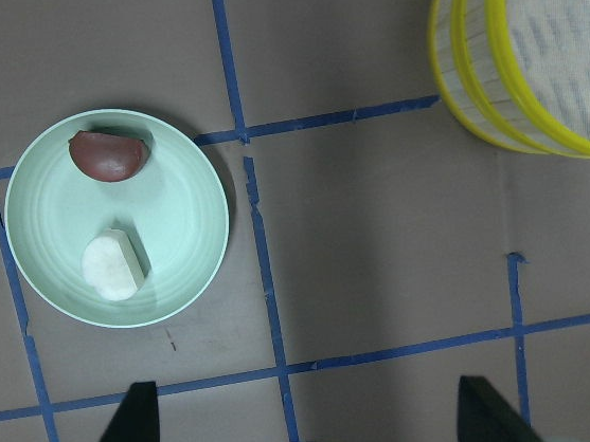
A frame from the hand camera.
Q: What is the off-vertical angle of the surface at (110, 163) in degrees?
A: 83
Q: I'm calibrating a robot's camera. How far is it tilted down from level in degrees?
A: 80
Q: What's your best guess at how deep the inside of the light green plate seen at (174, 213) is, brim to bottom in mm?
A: 24
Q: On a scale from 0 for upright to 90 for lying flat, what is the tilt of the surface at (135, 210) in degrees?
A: 90
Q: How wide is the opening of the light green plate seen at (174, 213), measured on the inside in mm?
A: 190
